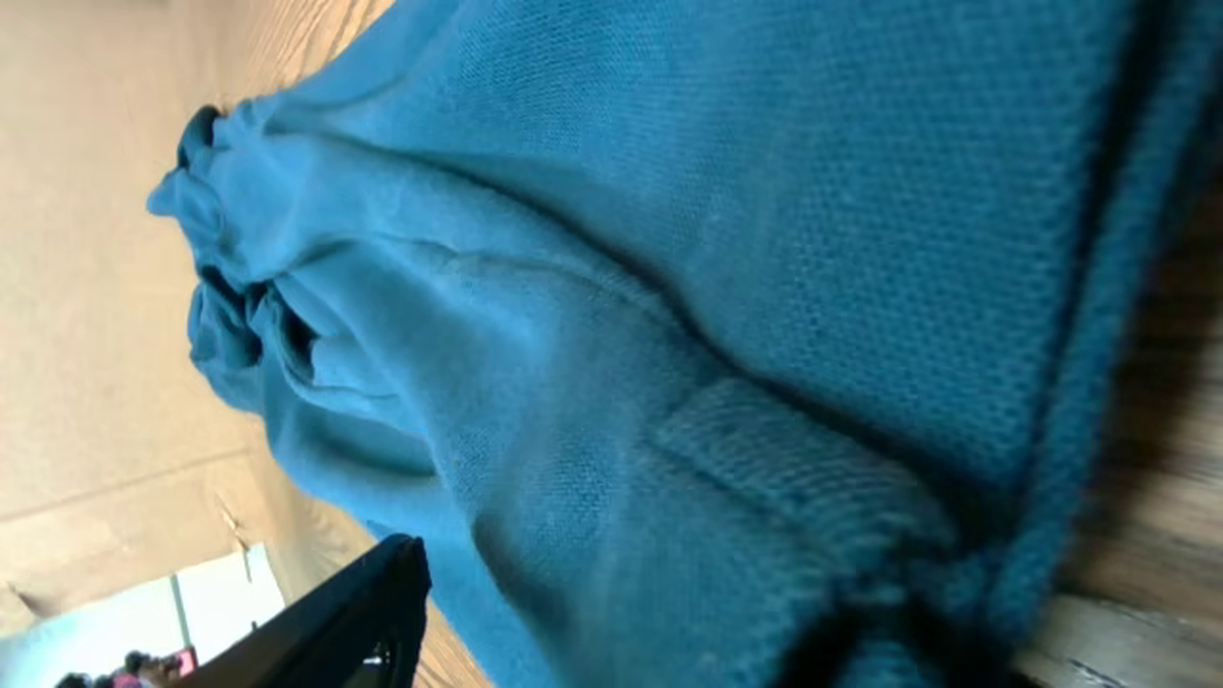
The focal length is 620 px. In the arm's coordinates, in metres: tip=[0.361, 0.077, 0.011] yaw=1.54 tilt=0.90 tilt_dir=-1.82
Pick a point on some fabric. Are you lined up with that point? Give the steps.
Fabric: pixel (673, 266)
Where the gripper would land if it went straight down: (604, 568)
Offset right in the image ~ -0.003 m
Offset up in the image ~ 0.045 m
Image right, in the arm's axes = (cos(yaw), sin(yaw)) = (cos(1.54), sin(1.54)) = (0.031, 1.000)
Image up, in the arm's axes = (-sin(yaw), cos(yaw)) = (-1.000, 0.031)
Move = offset right * image right + offset up * image up = -0.003 * (0.031, 1.000) + 0.045 * (-1.000, 0.031) = (-0.045, -0.002) m
Goal = tip + move = (0.361, 0.077) + (-0.045, -0.002) = (0.316, 0.075) m
Distance to move = sqrt((-0.045)**2 + (-0.002)**2) = 0.045 m
Lined up (within 0.02 m)? 0.045 >= 0.02, so no
